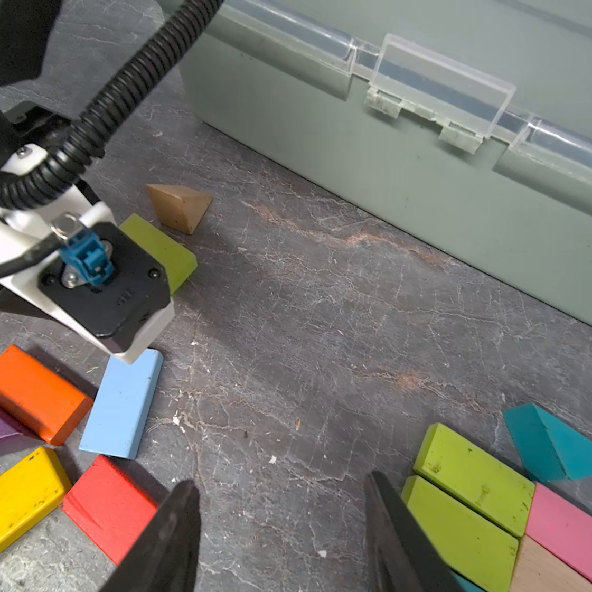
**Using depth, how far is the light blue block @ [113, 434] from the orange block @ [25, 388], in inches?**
Somewhere around 2.4 in.

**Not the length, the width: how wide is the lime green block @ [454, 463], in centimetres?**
It measures about 3.1 cm.

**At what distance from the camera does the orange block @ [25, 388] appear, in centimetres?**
21.1 cm from the camera.

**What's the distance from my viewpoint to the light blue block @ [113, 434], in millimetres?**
It's roughly 203 mm from the lens.

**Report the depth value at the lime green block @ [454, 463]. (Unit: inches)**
It's roughly 8.1 in from the lens.

